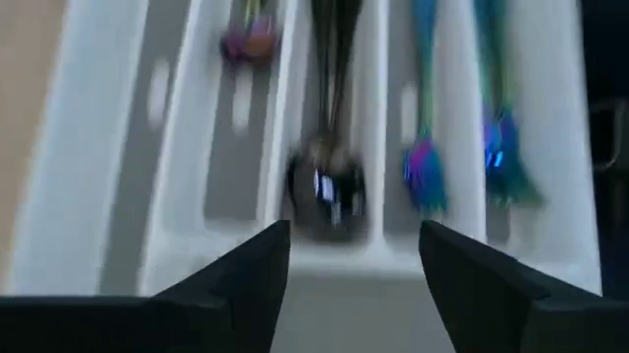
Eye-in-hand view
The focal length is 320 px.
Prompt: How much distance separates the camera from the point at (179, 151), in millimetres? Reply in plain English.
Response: Along the camera's viewing axis, the point at (179, 151) is 217 millimetres out.

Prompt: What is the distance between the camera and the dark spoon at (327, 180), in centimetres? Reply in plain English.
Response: The distance from the camera to the dark spoon at (327, 180) is 19.2 centimetres.

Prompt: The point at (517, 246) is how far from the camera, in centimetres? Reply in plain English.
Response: Seen from the camera, the point at (517, 246) lies at a depth of 19.9 centimetres.

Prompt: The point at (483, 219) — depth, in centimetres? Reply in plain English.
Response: From the viewpoint of this photo, the point at (483, 219) is 18.7 centimetres away.

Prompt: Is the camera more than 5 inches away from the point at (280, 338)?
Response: yep

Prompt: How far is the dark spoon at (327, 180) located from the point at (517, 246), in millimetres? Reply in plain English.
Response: Measured in 3D, the distance from the dark spoon at (327, 180) to the point at (517, 246) is 128 millimetres.

